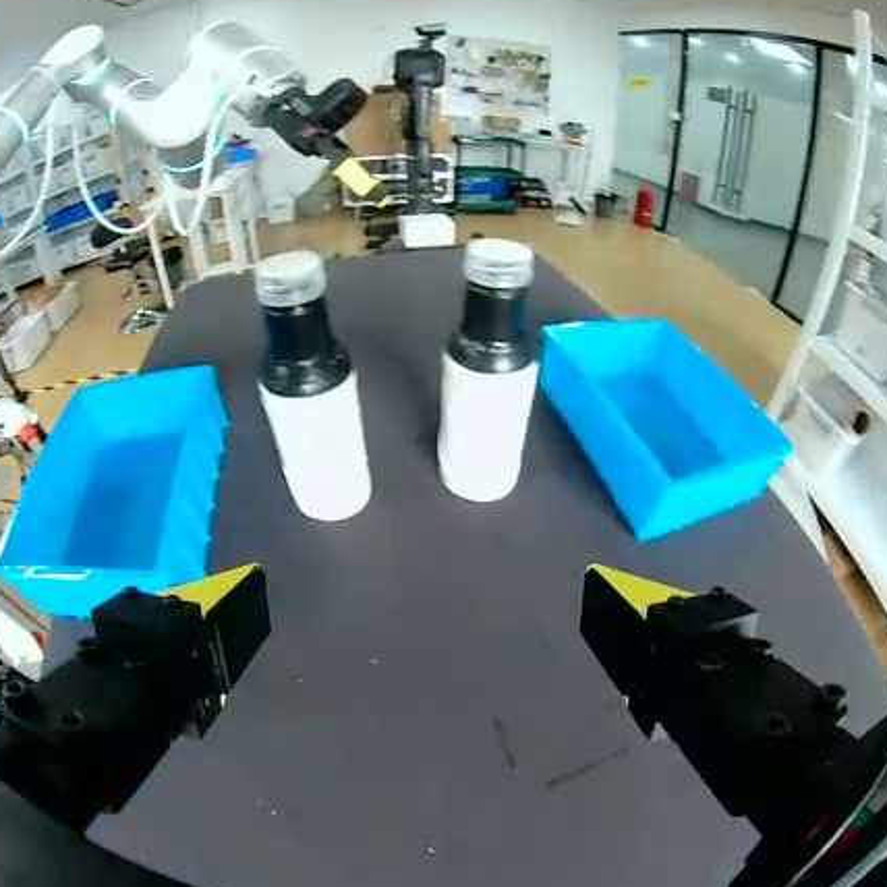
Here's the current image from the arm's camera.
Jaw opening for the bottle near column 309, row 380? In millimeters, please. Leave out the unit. 62
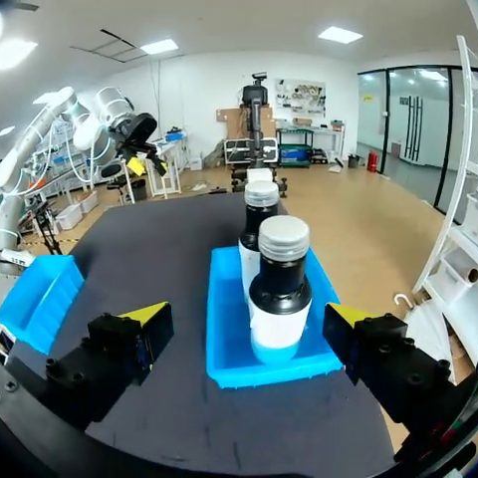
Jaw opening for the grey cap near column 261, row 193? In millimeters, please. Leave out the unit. 39
